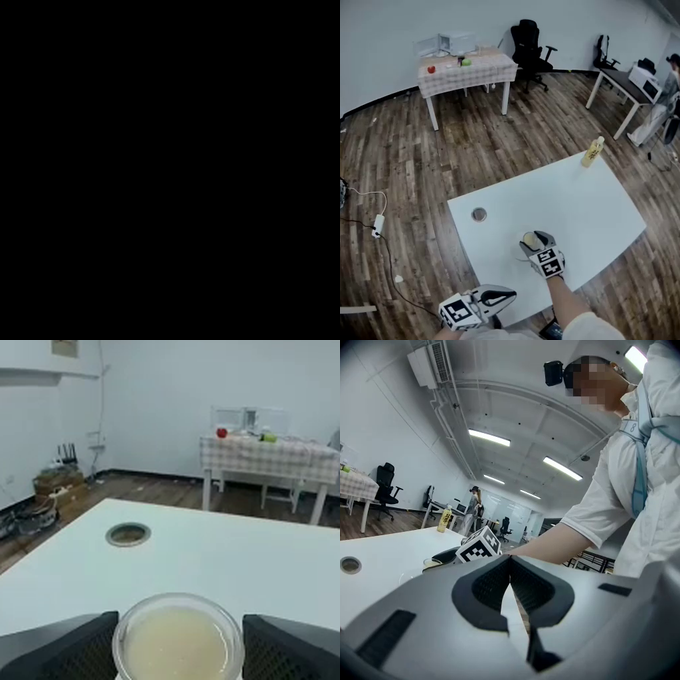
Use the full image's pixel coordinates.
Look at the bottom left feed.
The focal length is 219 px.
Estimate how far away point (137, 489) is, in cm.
258.7
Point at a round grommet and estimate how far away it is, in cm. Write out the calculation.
Pixel: (128, 534)
Endpoints: (105, 534), (149, 534)
Apparent size = 149 - 105 = 44 px
Real size ~ 6.2 cm
Depth = focal length * real size / apparent size = 219 * 6.2 / 44 = 30.9 cm
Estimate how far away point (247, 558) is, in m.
0.25
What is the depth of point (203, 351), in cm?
211.6
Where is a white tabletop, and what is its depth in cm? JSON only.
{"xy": [337, 568], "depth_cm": 22.5}
